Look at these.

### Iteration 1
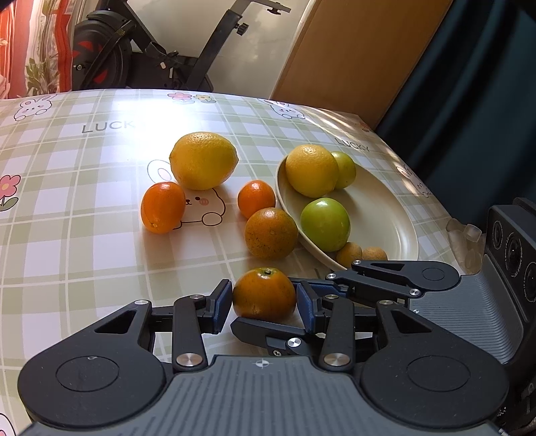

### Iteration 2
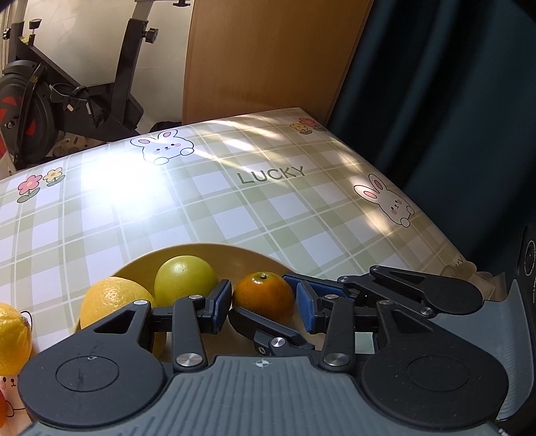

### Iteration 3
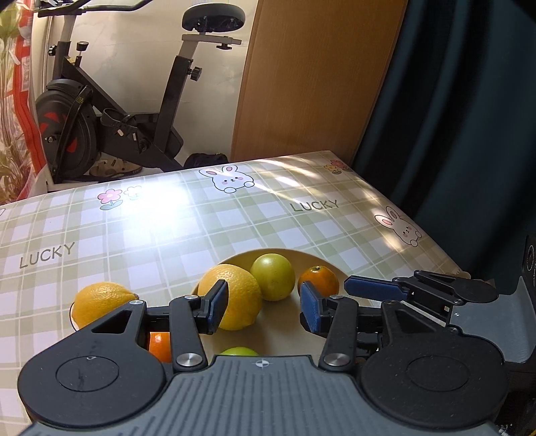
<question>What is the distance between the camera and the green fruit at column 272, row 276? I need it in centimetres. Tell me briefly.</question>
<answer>About 22.8 centimeters.</answer>
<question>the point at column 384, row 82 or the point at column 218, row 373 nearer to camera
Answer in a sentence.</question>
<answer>I'd say the point at column 218, row 373.</answer>
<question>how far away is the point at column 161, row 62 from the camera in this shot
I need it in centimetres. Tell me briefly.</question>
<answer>Roughly 91.8 centimeters.</answer>
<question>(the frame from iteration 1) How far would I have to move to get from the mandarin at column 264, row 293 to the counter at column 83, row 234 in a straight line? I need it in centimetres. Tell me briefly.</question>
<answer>About 14.8 centimeters apart.</answer>
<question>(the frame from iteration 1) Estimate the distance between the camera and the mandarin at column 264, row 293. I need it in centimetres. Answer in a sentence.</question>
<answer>It's about 13.8 centimeters away.</answer>
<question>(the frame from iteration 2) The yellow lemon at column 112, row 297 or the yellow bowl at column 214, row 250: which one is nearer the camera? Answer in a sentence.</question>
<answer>It looks like the yellow lemon is nearer.</answer>
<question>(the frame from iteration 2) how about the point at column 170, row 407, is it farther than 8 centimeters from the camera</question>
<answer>no</answer>
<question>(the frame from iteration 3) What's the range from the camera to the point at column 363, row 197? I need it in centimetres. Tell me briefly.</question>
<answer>44.4 centimeters from the camera.</answer>
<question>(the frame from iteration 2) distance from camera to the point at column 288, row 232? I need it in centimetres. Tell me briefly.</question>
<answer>24.5 centimeters.</answer>
